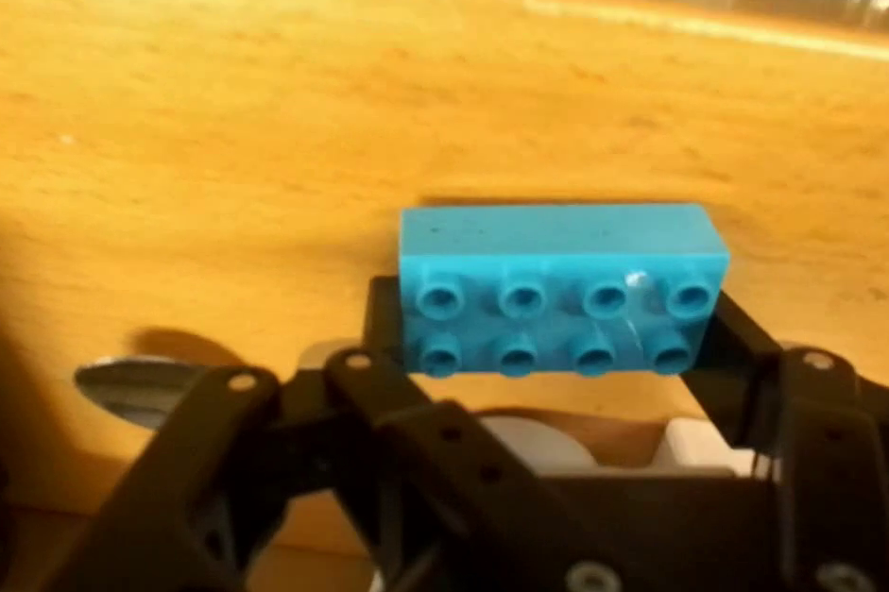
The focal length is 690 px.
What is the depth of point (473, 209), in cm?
14.7
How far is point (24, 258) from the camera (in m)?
0.166
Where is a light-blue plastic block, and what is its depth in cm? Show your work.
Pixel: (553, 288)
Edge pixels: (401, 292), (719, 288)
Span in pixels = sqrt((719 - 401)^2 + (292 - 288)^2) = 318 px
True span ≈ 6.4 cm
Depth = focal length * true span / span in pixels = 690 * 6.4 / 318 = 13.9 cm
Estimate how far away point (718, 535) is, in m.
0.084
